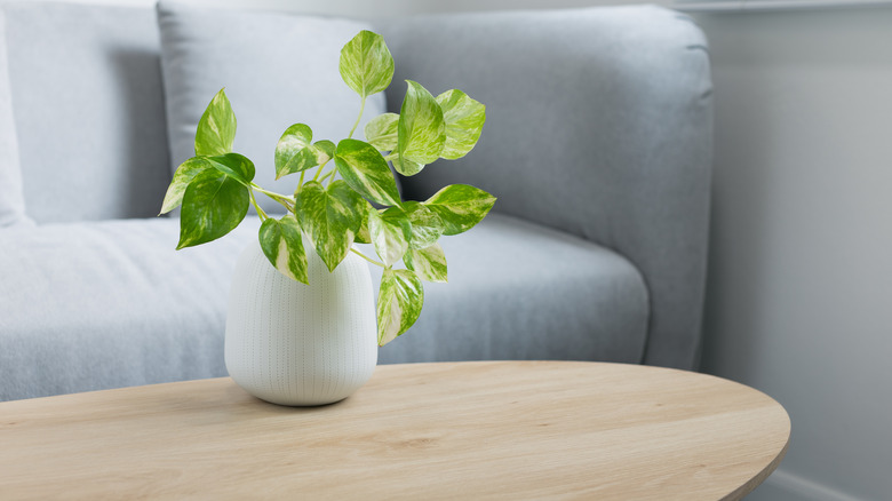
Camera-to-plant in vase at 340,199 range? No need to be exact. 1.3 m
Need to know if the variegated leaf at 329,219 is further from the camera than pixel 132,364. No
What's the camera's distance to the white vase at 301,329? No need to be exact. 1.3 m
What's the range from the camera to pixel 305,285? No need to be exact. 1.3 m
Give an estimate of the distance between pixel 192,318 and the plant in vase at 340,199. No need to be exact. 0.6 m
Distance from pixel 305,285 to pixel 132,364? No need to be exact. 0.5 m
